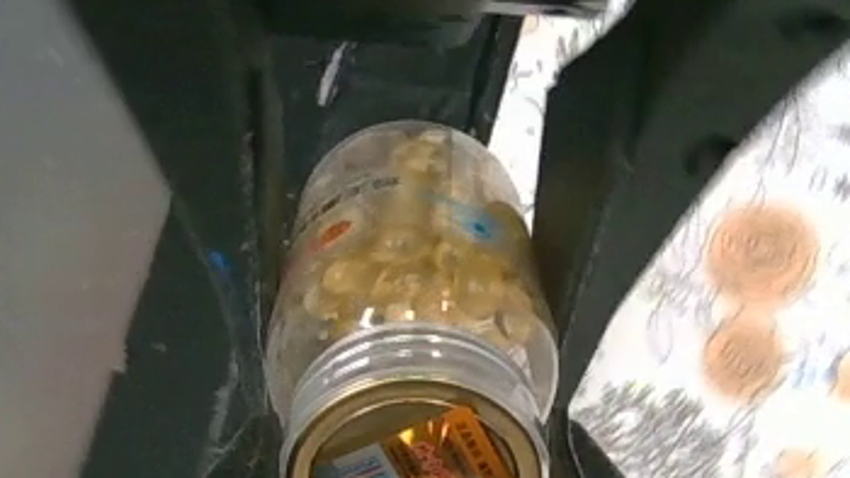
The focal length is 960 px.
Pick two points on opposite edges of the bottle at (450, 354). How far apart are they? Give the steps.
Actual size ≈ 4.7 cm
Endpoints: (268, 354), (554, 354)
Size in pixels = 554 - 268 = 286 px
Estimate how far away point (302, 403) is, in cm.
13.6
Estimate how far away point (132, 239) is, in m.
0.420
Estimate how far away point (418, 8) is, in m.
0.166
